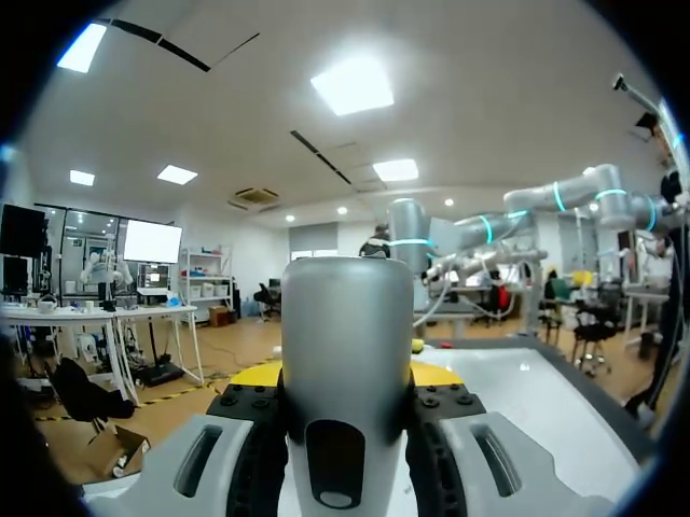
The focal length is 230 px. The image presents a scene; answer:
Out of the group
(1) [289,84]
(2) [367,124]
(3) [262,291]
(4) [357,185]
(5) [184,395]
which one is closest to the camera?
(5) [184,395]

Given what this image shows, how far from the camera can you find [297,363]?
72mm

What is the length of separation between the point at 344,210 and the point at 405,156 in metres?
2.238

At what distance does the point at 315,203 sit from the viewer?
15.043 feet

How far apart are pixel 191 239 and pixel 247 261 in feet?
5.026

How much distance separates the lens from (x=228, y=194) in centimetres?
377.6

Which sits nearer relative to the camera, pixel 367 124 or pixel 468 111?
pixel 468 111

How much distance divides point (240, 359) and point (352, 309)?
2.859 metres

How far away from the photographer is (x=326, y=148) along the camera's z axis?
2.649 metres

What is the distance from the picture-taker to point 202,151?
225.8 cm

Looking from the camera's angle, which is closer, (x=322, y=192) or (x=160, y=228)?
(x=160, y=228)

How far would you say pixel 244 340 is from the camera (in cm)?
312.6

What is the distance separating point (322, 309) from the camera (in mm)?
71

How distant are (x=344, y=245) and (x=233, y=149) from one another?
3.524 metres

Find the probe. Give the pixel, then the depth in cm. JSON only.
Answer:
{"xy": [347, 344], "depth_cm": 6.9}

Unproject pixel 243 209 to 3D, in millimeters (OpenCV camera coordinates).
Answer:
(-2436, -1292, 4677)

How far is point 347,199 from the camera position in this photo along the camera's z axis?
436.5 centimetres

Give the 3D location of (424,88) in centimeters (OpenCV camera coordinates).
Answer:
(67.6, -163.1, 154.6)
